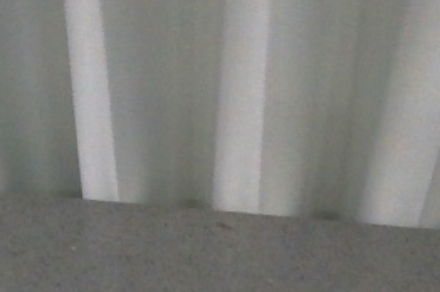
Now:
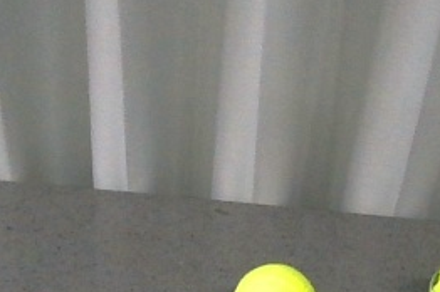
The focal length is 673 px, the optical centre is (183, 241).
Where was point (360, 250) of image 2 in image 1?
[379, 272]
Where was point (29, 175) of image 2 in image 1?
[10, 183]
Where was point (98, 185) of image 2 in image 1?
[86, 195]
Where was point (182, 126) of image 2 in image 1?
[178, 130]
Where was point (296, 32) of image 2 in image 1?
[307, 26]
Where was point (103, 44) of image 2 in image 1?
[86, 42]
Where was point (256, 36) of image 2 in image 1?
[260, 31]
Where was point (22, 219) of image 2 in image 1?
[1, 239]
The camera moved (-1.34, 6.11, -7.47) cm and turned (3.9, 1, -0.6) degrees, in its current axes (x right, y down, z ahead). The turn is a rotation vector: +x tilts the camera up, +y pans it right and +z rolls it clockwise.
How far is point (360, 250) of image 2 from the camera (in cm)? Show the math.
Match in image 1: (379, 272)
Lens distortion: small
With the camera's turn undone = (379, 272) rotated by (-3.9, -1, 0.6) degrees = (367, 320)
Parallax in y = 320 - 250 = 70 px
Pixels from centre = 320 - 241 = 79 px
Depth = (focal length * move down - pixels from centre * move ahead) / parallax = (673 * 6.11 - 79 * (-7.47)) / 70 = (4112.03 - (-590.13)) / 70 = 4702.16 / 70 = 67.2 cm
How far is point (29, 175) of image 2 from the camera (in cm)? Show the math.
Match in image 1: (10, 183)
Lens distortion: small
With the camera's turn undone = (10, 183) rotated by (-3.9, -1, 0.6) degrees = (-2, 227)
Parallax in y = 227 - 175 = 52 px
Pixels from centre = 227 - 241 = -14 px
Depth = (focal length * move down - pixels from centre * move ahead) / parallax = (673 * 6.11 - (-14) * (-7.47)) / 52 = (4112.03 - 104.58) / 52 = 4007.45 / 52 = 77.1 cm
